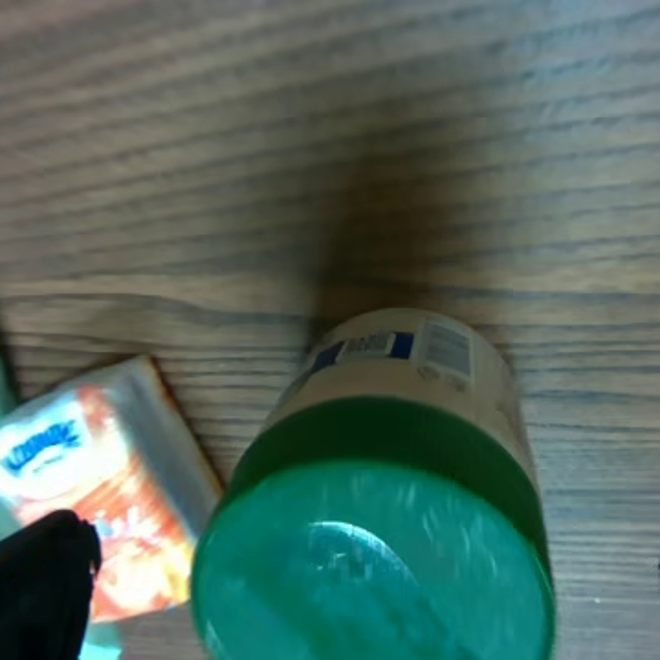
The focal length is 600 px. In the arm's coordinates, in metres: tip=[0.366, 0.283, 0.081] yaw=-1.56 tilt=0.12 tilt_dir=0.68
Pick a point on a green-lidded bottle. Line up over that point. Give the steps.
Green-lidded bottle: at (373, 547)
Where the gripper would land: (389, 545)
Error right in the picture ≈ -0.002 m
Error up in the picture ≈ 0.001 m
Picture right, in the arm's axes = (cos(yaw), sin(yaw)) = (cos(-1.56), sin(-1.56)) = (0.011, -1.000)
Picture up, in the arm's axes = (-sin(yaw), cos(yaw)) = (1.000, 0.011)
Move = error right * picture right + error up * picture up = -0.002 * (0.011, -1.000) + 0.001 * (1.000, 0.011) = (0.001, 0.002) m
Target = tip + move = (0.366, 0.283) + (0.001, 0.002) = (0.367, 0.285) m
Distance to move = sqrt(0.001^2 + 0.002^2) = 0.002 m
Lined up to begin with (within 0.02 m)? 0.002 < 0.02, so yes
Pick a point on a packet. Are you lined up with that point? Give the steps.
Packet: at (92, 451)
Where the gripper would land: (389, 545)
Error right in the picture ≈ -0.087 m
Error up in the picture ≈ -0.023 m, ignoring height (the point only appears above the landing spot because of the viewpoint)
Picture right, in the arm's axes = (cos(yaw), sin(yaw)) = (cos(-1.56), sin(-1.56)) = (0.011, -1.000)
Picture up, in the arm's axes = (-sin(yaw), cos(yaw)) = (1.000, 0.011)
Move = error right * picture right + error up * picture up = -0.087 * (0.011, -1.000) + (-0.023) * (1.000, 0.011) = (-0.024, 0.087) m
Target = tip + move = (0.366, 0.283) + (-0.024, 0.087) = (0.342, 0.370) m
Distance to move = sqrt((-0.024)^2 + 0.087^2) = 0.090 m
Lined up (within 0.02 m)? 0.090 >= 0.02, so no
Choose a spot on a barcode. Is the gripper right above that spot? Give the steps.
Barcode: at (446, 345)
Where the gripper would land: (389, 545)
Error right in the picture ≈ 0.009 m
Error up in the picture ≈ 0.012 m
Picture right, in the arm's axes = (cos(yaw), sin(yaw)) = (cos(-1.56), sin(-1.56)) = (0.011, -1.000)
Picture up, in the arm's axes = (-sin(yaw), cos(yaw)) = (1.000, 0.011)
Move = error right * picture right + error up * picture up = 0.009 * (0.011, -1.000) + 0.012 * (1.000, 0.011) = (0.012, -0.009) m
Target = tip + move = (0.366, 0.283) + (0.012, -0.009) = (0.378, 0.274) m
Distance to move = sqrt(0.012^2 + (-0.009)^2) = 0.015 m
Lined up (within 0.02 m)? 0.015 < 0.02, so yes
